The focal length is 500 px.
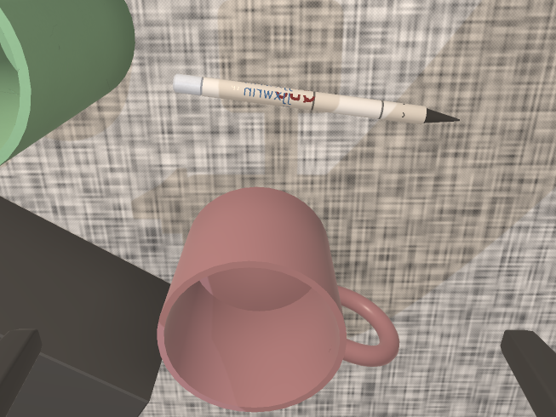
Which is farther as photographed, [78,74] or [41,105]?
[78,74]

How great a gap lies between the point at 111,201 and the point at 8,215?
0.053 m

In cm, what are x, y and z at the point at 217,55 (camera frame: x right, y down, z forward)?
(-2.9, -7.4, 24.0)

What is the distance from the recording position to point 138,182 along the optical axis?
0.268 m

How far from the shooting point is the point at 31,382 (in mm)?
211

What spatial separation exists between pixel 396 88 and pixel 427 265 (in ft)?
0.346

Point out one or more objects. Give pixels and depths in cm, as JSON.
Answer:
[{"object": "mug", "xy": [50, 56], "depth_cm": 14.7}, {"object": "box", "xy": [71, 317], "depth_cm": 23.0}, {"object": "pen", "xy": [306, 99], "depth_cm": 24.0}]

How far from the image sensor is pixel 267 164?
26.4cm

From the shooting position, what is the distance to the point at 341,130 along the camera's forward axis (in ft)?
0.840

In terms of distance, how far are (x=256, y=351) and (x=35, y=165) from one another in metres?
0.155

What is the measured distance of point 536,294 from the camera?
0.298 m

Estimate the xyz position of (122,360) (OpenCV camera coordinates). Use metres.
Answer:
(-0.072, 0.070, 0.227)

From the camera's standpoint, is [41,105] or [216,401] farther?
[216,401]

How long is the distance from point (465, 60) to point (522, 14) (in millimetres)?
31

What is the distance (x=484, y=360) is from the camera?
1.048ft

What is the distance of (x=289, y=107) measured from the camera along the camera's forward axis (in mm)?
251

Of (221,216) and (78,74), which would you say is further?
(221,216)

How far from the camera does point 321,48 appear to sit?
239 millimetres
